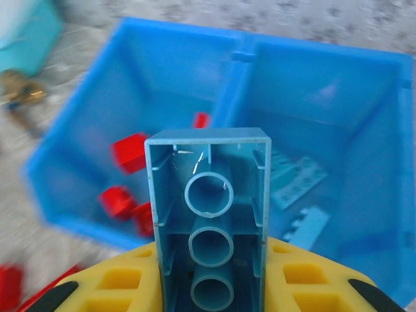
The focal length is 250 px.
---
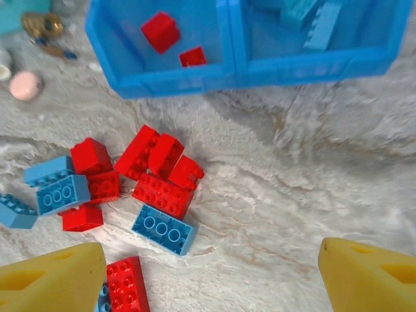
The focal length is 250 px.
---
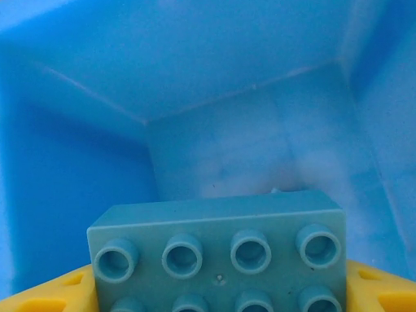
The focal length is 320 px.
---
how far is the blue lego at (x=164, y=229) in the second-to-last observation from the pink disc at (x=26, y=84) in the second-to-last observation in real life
approx 328 mm
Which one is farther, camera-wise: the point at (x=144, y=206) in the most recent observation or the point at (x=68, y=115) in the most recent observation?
That would be the point at (x=68, y=115) in the most recent observation.
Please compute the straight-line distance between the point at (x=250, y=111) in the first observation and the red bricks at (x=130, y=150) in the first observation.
Around 158 mm, point to point.
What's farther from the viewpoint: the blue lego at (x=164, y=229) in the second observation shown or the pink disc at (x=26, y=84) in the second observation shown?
The pink disc is deeper.
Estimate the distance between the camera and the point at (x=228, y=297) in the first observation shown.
81 mm, roughly.
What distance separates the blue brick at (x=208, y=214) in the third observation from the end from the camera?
About 75 mm.
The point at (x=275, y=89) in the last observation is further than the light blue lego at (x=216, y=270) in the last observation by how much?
By about 112 mm.
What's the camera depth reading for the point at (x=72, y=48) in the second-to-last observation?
It's roughly 424 mm from the lens.
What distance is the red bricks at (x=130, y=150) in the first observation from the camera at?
Depth: 303 mm.
